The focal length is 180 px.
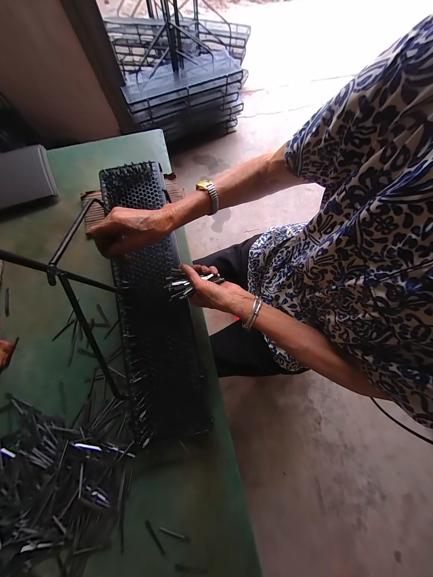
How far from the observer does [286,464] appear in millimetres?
903

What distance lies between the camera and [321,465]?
2.982ft

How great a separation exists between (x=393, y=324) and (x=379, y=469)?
127.8 cm

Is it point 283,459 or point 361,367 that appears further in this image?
point 283,459

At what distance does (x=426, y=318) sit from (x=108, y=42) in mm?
1528

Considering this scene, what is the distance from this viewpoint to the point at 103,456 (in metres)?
0.377

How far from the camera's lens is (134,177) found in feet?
1.439

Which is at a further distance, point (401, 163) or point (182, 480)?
point (182, 480)

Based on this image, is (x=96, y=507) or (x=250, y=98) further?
(x=250, y=98)

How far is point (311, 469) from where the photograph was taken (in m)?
0.905

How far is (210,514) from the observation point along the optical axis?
38.2 centimetres

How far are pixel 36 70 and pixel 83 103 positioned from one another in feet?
0.657

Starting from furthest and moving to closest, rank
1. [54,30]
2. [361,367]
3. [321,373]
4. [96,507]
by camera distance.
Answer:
[54,30], [96,507], [321,373], [361,367]

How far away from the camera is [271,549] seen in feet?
2.497

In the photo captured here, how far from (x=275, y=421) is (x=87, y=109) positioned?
2023mm

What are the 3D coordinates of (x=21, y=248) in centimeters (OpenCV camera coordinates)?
(-50.5, -10.4, 47.8)

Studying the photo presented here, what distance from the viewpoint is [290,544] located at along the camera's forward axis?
0.802 meters

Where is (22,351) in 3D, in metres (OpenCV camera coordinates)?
(-0.449, 0.145, 0.429)

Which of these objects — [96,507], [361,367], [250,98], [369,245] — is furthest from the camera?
[250,98]

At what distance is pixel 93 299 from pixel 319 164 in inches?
20.55

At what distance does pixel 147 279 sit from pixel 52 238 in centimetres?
31.5

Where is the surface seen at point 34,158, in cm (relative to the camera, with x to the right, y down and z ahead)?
(-49.3, -35.3, 50.0)

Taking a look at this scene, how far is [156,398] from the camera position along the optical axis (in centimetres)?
35.9
